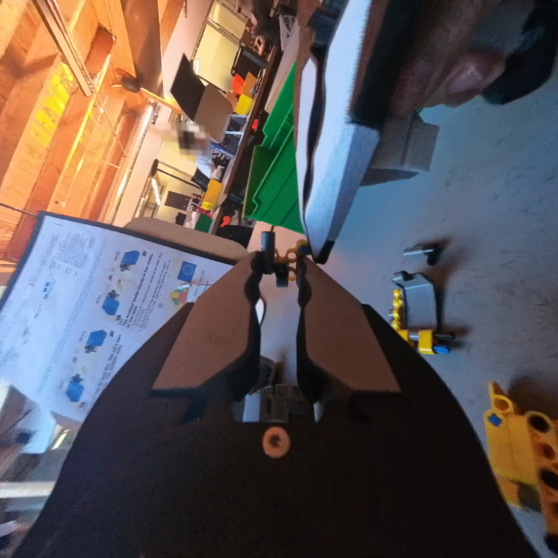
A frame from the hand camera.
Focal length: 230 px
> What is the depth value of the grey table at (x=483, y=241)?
14.4 centimeters
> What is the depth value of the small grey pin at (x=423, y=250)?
17.1 centimeters
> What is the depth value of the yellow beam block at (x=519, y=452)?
9.0 centimeters
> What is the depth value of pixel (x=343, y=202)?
10.6 centimeters
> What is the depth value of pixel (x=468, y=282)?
14.4 centimeters
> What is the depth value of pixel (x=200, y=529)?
3.9 centimeters
